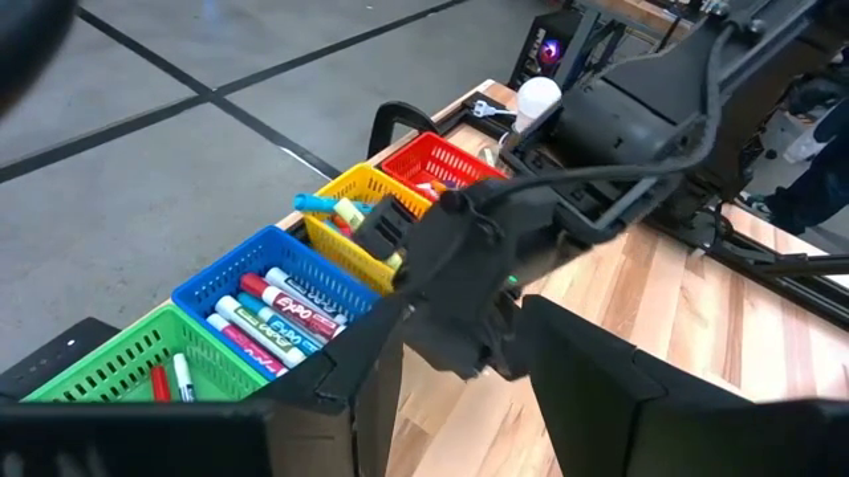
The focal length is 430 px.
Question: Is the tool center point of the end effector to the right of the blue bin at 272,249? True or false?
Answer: true

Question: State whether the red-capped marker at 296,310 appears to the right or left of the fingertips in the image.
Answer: left

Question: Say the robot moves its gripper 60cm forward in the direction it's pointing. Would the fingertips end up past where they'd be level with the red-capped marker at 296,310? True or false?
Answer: true

